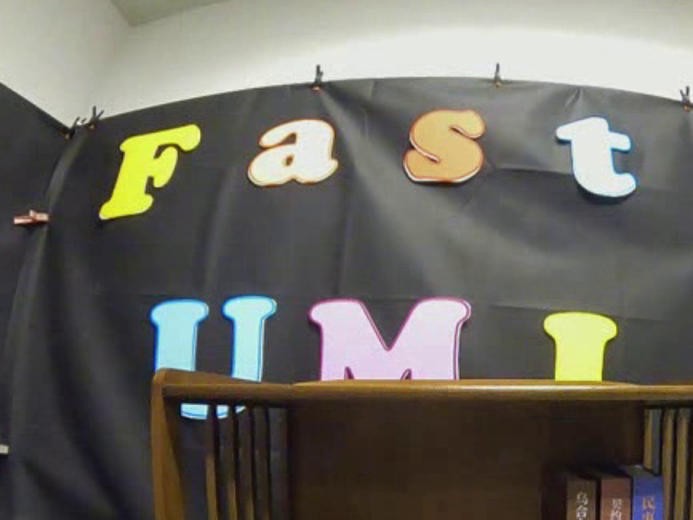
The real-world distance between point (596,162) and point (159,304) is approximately 1.22m.
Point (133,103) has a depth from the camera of 1.78m.
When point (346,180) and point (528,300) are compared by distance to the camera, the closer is point (528,300).
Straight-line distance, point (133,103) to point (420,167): 1.16m.
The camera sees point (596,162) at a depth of 1.33m.
